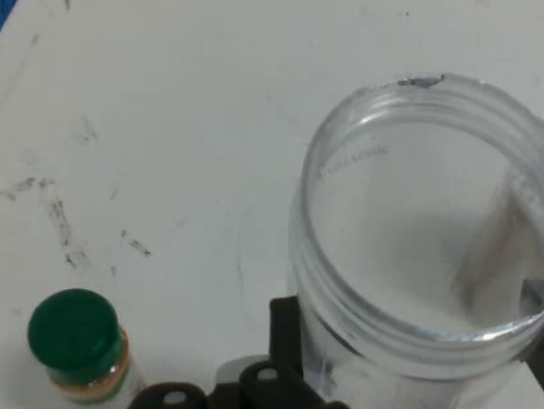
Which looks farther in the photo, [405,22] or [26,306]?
[405,22]

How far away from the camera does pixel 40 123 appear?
20.46 inches

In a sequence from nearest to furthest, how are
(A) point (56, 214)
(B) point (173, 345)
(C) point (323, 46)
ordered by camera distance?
(B) point (173, 345) < (A) point (56, 214) < (C) point (323, 46)

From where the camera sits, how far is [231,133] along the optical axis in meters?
0.514

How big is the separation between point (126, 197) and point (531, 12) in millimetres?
320

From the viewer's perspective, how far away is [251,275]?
45.6 cm

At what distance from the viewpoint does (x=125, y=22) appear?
57.0 cm

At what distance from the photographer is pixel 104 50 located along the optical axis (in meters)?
0.555

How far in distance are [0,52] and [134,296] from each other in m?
0.218

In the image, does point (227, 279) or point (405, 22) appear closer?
point (227, 279)

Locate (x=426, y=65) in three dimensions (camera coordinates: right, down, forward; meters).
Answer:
(0.106, -0.096, 0.547)

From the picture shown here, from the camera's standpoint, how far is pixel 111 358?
0.336m

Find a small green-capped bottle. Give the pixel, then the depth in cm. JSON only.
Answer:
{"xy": [78, 356], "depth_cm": 32.3}

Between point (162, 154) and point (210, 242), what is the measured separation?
7.4 cm

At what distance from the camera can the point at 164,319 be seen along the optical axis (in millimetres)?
440

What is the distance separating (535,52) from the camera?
553 mm

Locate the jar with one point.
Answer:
(437, 232)

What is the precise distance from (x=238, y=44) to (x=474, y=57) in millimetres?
164

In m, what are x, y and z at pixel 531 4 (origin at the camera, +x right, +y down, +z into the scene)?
(0.189, -0.145, 0.579)
